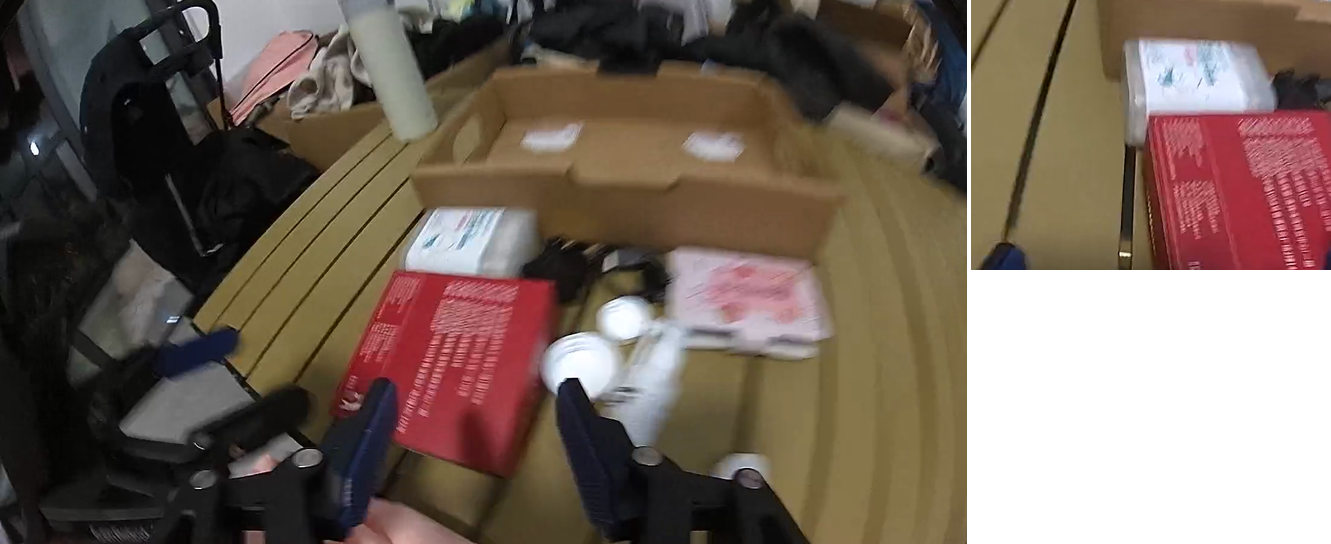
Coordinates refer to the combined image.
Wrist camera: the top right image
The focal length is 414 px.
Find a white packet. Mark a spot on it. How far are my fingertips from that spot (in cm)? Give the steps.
Where the fingertips would meet: at (1171, 242), depth ≈ 13.1 cm
White packet: at (1196, 77), depth ≈ 22.6 cm
Forward = object depth - fingertip depth = 22.6 - 13.1 = 9.5 cm
Right of the fingertips ≈ 1.3 cm
Down from the fingertips ≈ -6.6 cm
Total distance = √(forward² + right² + down²) = √(9.5² + 1.3² + (-6.6)²) = 11.6 cm
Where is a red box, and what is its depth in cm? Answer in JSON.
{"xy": [1257, 217], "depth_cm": 17.5}
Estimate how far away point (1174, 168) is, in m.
0.18
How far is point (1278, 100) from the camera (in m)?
0.25
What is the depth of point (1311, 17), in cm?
27.0
